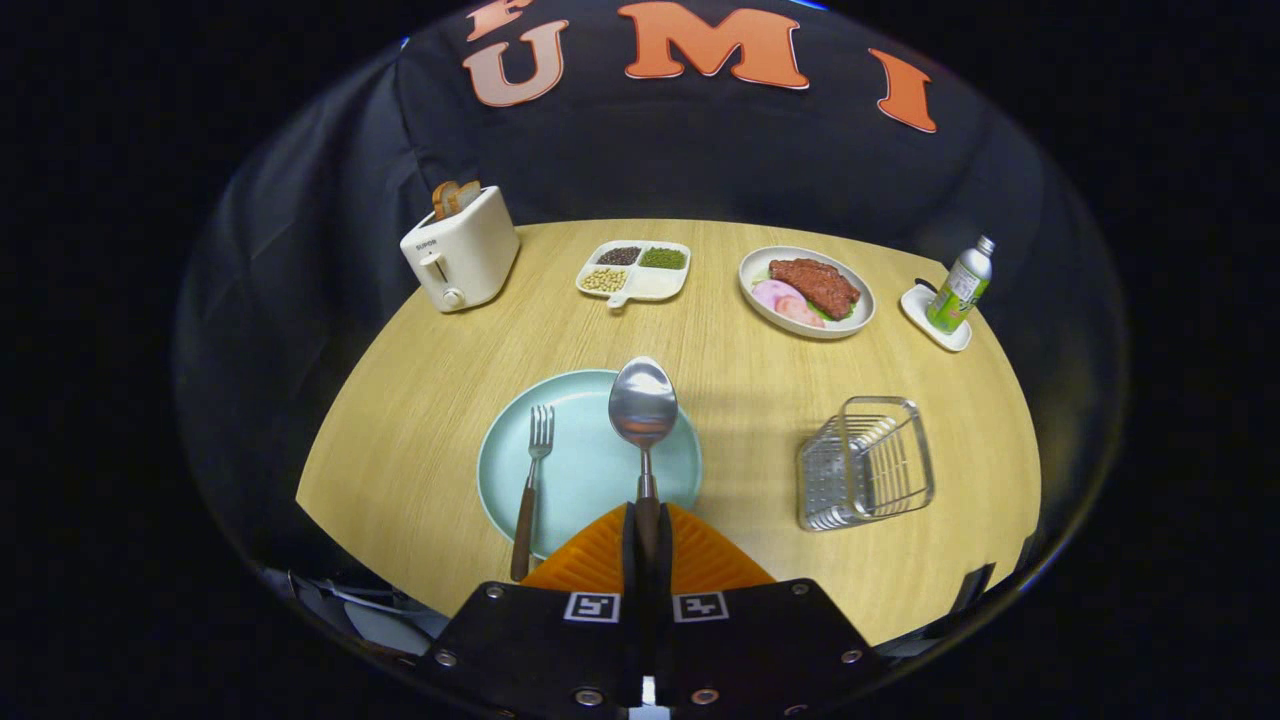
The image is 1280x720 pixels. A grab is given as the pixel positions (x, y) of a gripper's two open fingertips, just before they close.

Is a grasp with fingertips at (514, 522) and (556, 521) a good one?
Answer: Yes

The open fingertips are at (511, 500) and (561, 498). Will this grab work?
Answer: Yes

